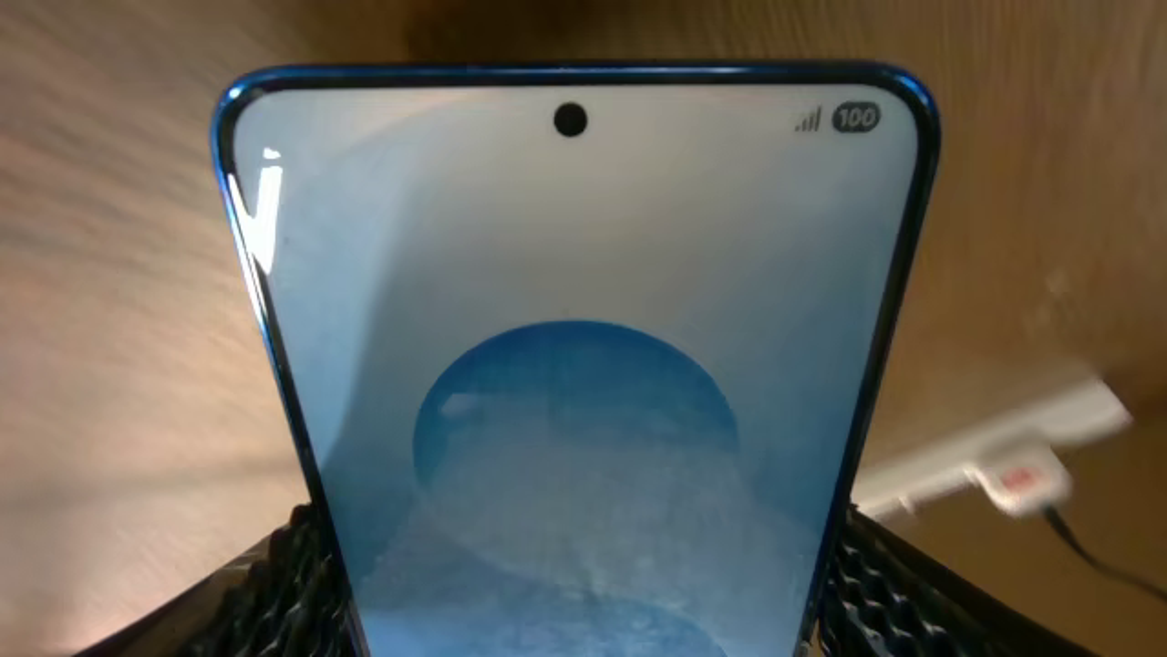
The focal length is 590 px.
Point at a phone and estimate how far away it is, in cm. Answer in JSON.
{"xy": [577, 254], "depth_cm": 6.7}
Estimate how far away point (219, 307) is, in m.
0.115
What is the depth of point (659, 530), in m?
0.085
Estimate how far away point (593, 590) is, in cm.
9.1
